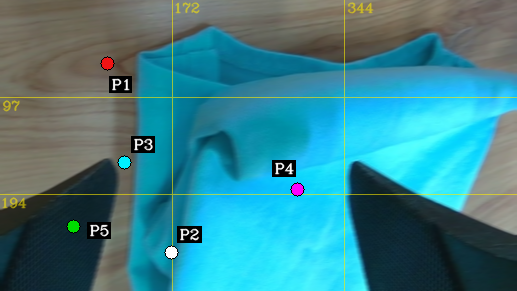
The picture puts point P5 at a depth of 107 mm.
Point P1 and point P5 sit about 91 mm from each other.
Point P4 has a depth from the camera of 199 mm.
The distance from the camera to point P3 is 200 mm.
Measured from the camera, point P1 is 174 mm away.
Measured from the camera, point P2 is 182 mm away.
